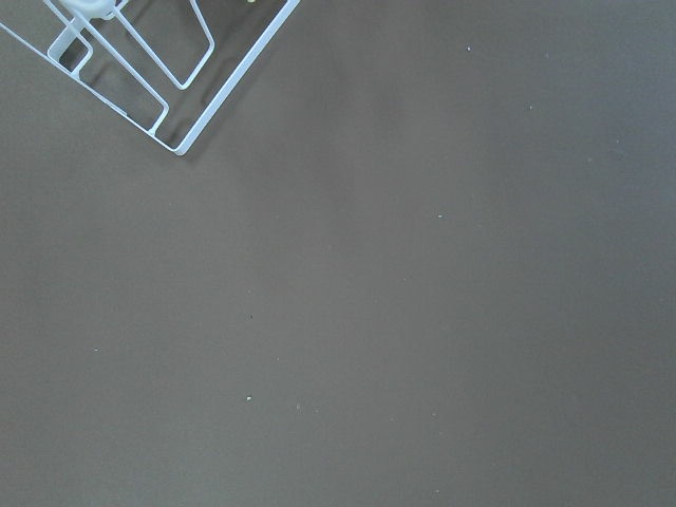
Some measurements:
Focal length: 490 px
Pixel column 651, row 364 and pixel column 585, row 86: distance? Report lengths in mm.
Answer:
218 mm
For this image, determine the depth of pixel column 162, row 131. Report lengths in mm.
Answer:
387 mm
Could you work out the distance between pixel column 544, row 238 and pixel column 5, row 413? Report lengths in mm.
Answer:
441 mm
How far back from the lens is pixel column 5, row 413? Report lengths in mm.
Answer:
385 mm
